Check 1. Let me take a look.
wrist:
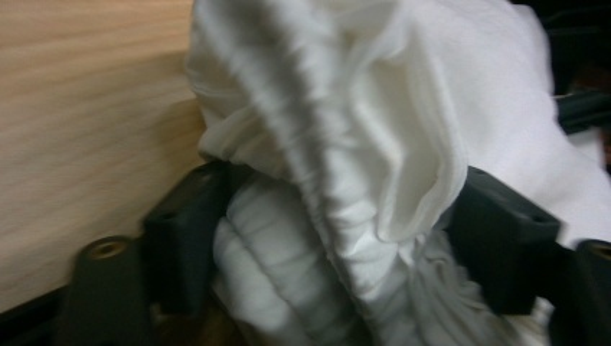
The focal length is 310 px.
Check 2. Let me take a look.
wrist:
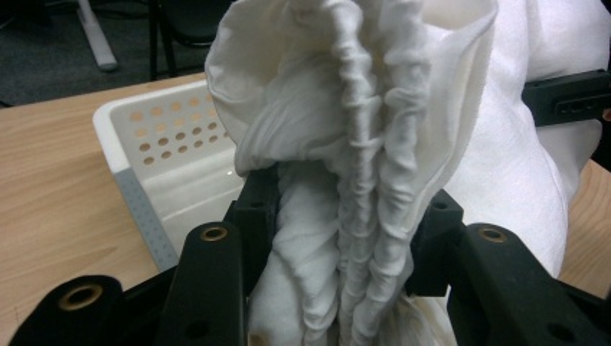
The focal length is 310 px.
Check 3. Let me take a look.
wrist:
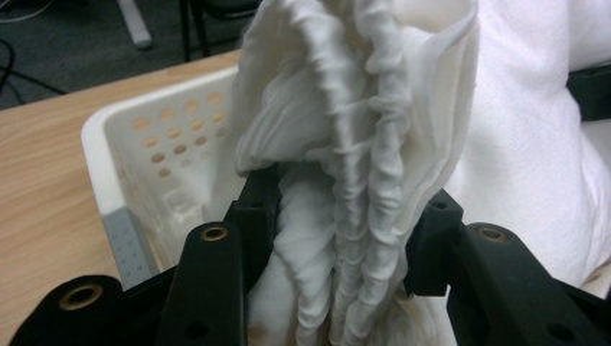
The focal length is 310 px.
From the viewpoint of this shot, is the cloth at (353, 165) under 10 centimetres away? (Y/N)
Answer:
Y
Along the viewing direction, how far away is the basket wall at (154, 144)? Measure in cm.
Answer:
19.4 centimetres
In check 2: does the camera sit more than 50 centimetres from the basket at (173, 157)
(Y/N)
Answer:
N
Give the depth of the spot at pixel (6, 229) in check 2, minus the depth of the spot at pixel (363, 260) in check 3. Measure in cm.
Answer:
15.5 centimetres
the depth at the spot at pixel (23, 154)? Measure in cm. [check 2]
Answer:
27.2 centimetres
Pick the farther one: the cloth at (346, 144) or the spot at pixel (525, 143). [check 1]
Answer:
the spot at pixel (525, 143)
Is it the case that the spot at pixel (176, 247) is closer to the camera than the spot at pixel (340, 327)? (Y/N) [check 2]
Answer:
N
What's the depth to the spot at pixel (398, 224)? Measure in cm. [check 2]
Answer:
6.9 centimetres
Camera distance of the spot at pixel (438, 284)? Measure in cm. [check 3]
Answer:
7.9 centimetres
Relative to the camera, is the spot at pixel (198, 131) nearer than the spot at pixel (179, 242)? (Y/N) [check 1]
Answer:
N
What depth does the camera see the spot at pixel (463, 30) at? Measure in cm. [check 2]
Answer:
6.4 centimetres
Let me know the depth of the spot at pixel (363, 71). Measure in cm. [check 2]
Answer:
6.4 centimetres
